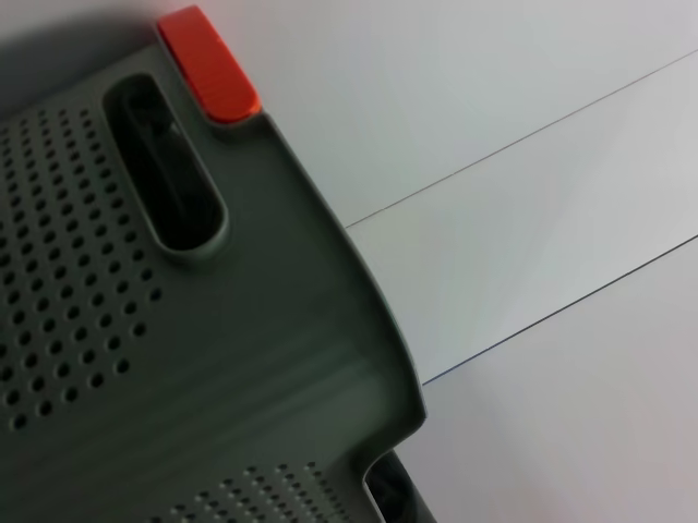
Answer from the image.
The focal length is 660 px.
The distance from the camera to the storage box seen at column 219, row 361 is 239mm.
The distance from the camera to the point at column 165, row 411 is 236mm.
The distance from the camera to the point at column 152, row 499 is 246mm.
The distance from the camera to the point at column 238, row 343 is 240mm.
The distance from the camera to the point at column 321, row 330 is 240mm.
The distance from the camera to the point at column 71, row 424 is 234mm.
